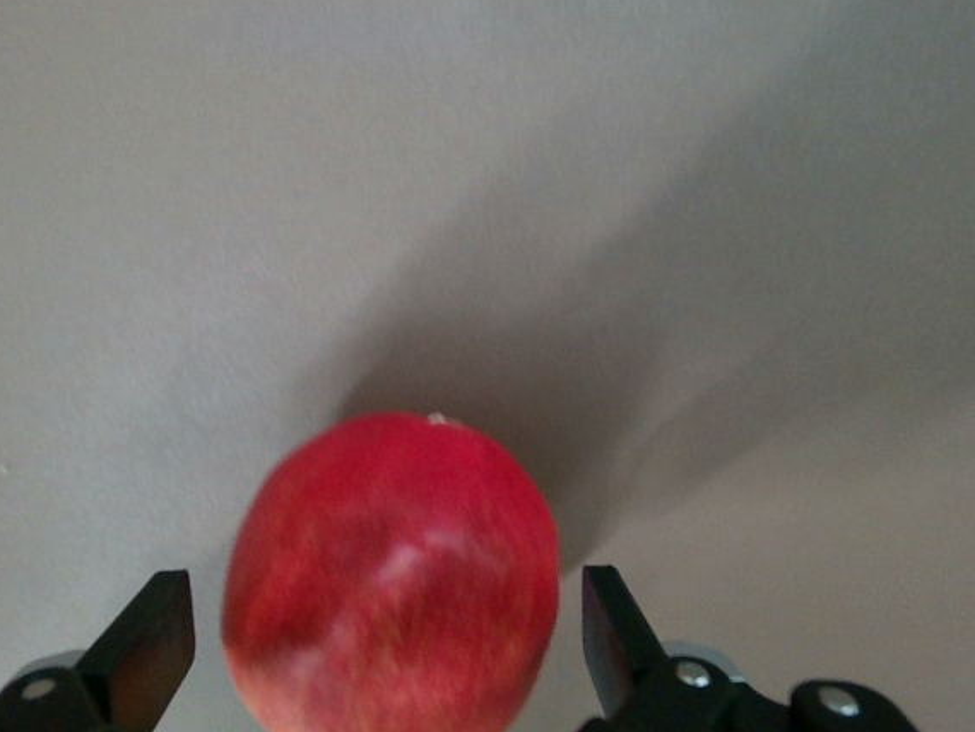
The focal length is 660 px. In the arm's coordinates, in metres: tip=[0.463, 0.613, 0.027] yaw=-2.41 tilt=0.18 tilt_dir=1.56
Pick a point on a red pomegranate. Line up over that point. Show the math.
Red pomegranate: at (390, 573)
Spot straight below the gripper: (388, 578)
Gap right in the image ≈ 0.007 m
Gap up in the image ≈ 0.024 m
Image right, in the arm's axes = (cos(yaw), sin(yaw)) = (cos(-2.41), sin(-2.41)) = (-0.744, -0.668)
Image up, in the arm's axes = (-sin(yaw), cos(yaw)) = (0.668, -0.744)
Move = gap right × image right + gap up × image up = 0.007 × (-0.744, -0.668) + 0.024 × (0.668, -0.744) = (0.011, -0.023) m
New position = tip + move = (0.463, 0.613) + (0.011, -0.023) = (0.474, 0.590) m
Distance to move = √(0.011² + (-0.023)²) = 0.025 m
Already lined up (within 0.02 m)? 0.025 ≥ 0.02, so no
